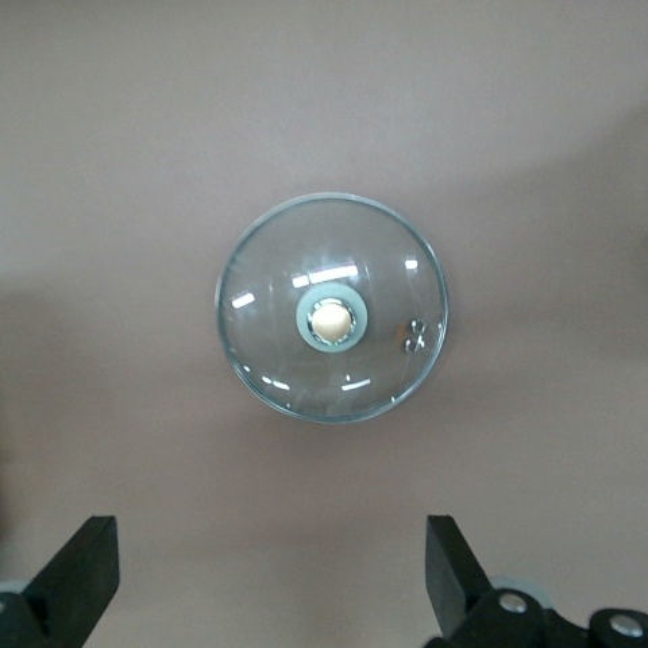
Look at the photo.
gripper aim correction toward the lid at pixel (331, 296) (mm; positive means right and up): (34, 64)
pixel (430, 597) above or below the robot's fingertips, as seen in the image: below
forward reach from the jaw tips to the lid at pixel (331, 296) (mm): 350
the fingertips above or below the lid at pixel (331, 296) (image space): below
